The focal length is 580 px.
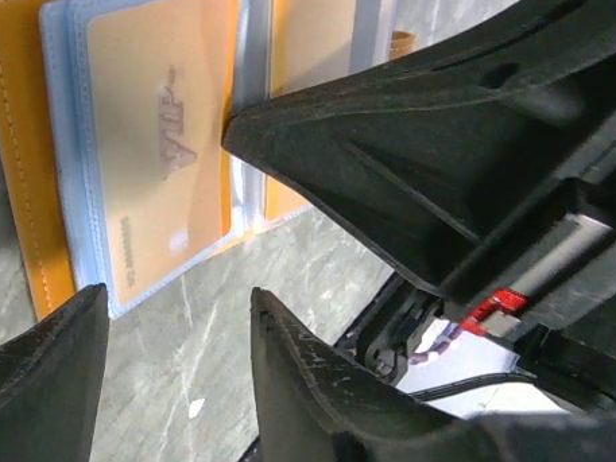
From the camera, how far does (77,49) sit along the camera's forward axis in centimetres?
12.6

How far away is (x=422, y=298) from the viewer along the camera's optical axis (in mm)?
402

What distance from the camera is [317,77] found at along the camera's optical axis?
0.21 metres

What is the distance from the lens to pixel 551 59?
0.446 ft

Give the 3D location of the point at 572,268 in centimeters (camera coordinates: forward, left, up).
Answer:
(15.4, -6.3, -0.9)

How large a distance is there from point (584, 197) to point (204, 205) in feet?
0.35

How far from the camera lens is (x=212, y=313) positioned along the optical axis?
0.23m

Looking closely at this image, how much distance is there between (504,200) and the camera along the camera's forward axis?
0.16 meters

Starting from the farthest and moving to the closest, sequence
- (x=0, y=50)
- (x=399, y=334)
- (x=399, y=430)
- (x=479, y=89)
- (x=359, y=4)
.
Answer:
(x=399, y=334) > (x=359, y=4) > (x=479, y=89) > (x=0, y=50) > (x=399, y=430)

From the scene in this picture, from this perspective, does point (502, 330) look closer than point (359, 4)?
Yes

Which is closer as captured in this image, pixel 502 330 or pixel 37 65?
pixel 37 65

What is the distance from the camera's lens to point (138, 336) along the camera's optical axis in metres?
0.20

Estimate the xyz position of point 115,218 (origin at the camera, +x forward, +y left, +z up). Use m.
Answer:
(0.157, 0.054, 0.003)

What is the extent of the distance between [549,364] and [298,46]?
0.25 meters

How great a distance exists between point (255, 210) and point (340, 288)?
114 millimetres

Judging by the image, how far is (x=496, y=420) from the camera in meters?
0.04

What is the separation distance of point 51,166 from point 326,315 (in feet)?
0.67

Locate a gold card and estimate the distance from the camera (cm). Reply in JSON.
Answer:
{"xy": [158, 146], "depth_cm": 16.0}
